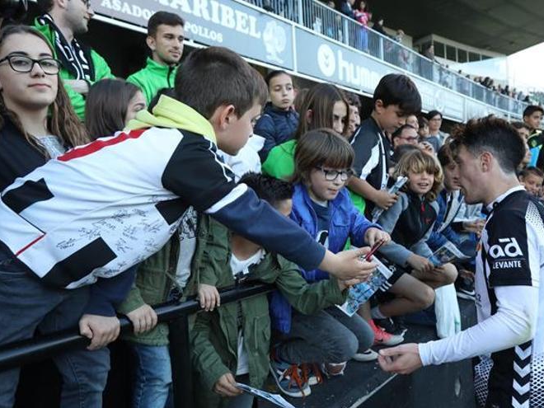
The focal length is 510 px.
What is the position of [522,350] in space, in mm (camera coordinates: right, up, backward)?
(1108, -648, -2215)

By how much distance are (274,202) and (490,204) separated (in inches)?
41.4

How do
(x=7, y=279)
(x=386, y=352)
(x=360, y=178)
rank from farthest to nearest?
(x=360, y=178) > (x=386, y=352) > (x=7, y=279)

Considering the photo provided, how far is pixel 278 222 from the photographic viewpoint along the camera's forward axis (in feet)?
5.67

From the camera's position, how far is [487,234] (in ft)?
7.60

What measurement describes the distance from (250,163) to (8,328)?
221 cm

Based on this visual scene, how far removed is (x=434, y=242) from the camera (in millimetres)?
4484

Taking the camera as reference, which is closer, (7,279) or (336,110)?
(7,279)

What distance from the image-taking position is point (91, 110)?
265 centimetres

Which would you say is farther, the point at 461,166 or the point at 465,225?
the point at 465,225

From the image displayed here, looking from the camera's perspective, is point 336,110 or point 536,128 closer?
point 336,110

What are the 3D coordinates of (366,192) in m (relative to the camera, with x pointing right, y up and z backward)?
(0.68, 0.08, -3.66)

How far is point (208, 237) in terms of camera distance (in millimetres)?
2205

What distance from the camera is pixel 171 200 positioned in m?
1.68

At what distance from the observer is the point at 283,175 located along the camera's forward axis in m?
3.34

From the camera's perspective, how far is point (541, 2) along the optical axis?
28.8 metres

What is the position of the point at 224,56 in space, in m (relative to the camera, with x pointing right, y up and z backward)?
(-0.18, 0.56, -1.94)

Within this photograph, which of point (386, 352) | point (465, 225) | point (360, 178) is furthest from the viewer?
point (465, 225)

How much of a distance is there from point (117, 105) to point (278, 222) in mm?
1375

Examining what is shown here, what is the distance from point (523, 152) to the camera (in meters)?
2.48

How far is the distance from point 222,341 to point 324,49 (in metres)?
10.5

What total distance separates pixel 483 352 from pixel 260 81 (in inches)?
58.6

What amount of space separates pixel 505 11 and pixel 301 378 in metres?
31.6
